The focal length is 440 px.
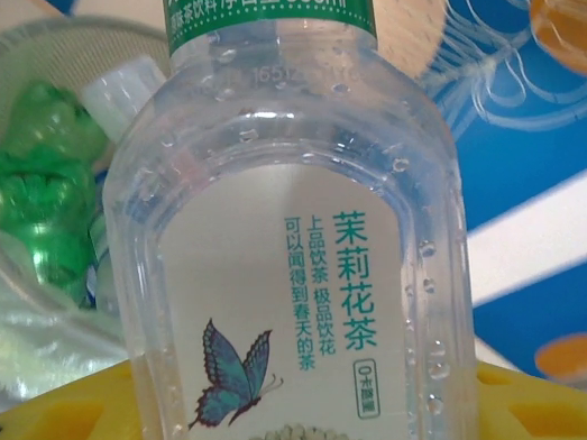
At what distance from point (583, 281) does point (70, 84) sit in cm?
65.2

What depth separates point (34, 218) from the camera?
247mm

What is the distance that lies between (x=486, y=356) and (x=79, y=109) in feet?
2.387

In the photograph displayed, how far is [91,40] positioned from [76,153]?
85 millimetres

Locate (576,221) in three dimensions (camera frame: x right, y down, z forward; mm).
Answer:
(352, 2, 531)

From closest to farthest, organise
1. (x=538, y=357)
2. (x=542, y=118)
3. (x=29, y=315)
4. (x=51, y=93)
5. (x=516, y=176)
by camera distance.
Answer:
(x=29, y=315) → (x=51, y=93) → (x=542, y=118) → (x=516, y=176) → (x=538, y=357)

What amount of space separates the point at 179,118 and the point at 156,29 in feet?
1.078

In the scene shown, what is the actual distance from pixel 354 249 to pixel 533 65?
45.7 cm

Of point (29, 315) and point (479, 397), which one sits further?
point (29, 315)

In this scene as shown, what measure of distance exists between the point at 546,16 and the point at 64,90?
1.358 ft

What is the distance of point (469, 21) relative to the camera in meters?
0.411

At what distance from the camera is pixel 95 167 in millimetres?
317

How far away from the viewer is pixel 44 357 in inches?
8.13

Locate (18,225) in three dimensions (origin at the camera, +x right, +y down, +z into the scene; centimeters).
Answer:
(-14.8, 0.3, 24.2)

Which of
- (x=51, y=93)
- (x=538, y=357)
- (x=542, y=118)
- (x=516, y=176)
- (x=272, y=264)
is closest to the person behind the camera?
(x=272, y=264)

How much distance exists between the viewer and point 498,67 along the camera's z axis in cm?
43.2

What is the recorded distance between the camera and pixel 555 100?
1.441ft

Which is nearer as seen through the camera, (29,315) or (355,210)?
(355,210)

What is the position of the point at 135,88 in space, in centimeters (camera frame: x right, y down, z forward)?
(-9.7, -8.1, 27.4)

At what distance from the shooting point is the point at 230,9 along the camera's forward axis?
7.4cm

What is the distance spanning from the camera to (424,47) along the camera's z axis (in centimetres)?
43.6

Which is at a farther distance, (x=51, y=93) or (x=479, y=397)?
(x=51, y=93)

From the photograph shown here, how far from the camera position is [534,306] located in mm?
647
